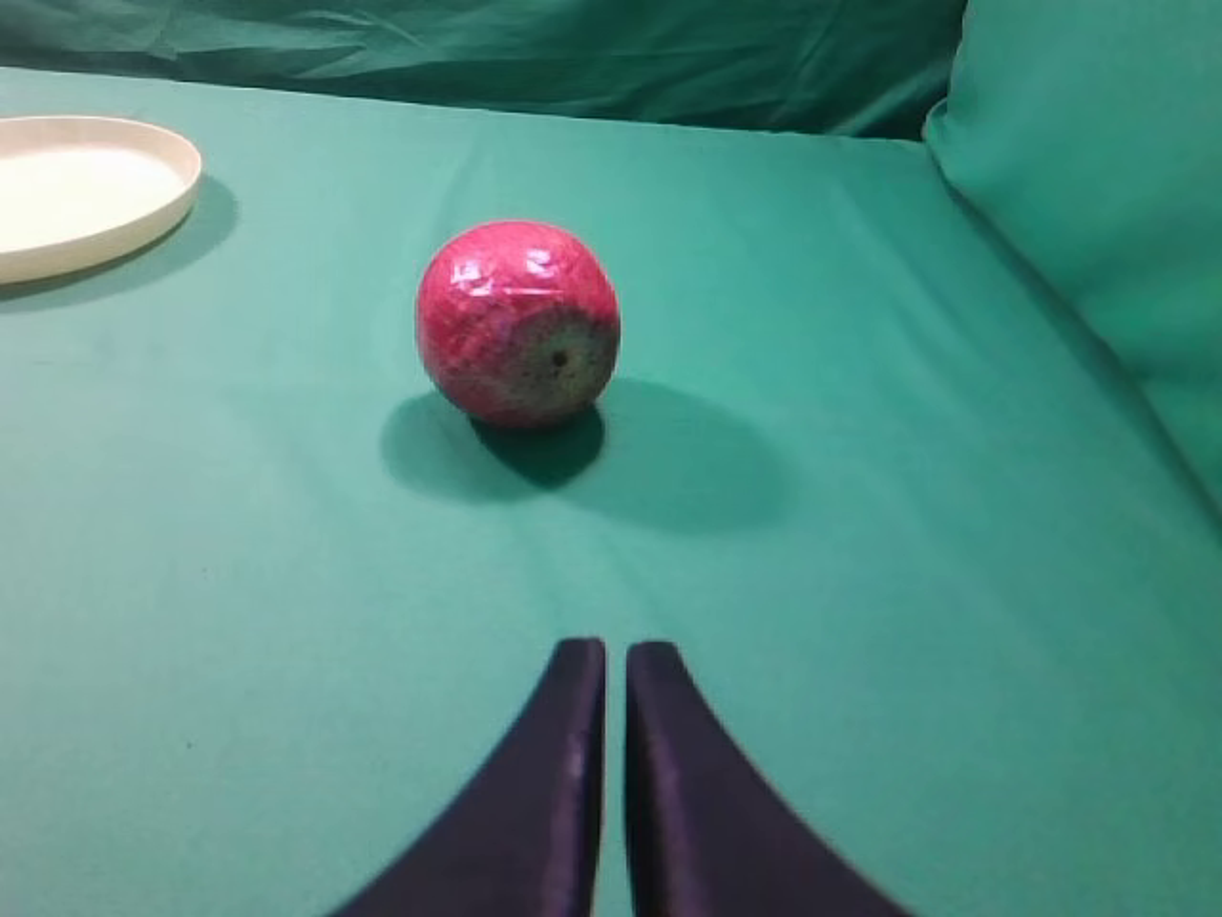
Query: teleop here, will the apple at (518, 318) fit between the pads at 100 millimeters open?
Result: Yes.
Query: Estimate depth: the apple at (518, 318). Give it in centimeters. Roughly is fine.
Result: 31 centimeters.
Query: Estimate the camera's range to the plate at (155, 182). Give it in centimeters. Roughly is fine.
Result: 50 centimeters.
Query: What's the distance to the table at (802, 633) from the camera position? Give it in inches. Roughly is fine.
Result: 11 inches.
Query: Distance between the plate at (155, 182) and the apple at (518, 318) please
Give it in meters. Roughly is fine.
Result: 0.29 meters.
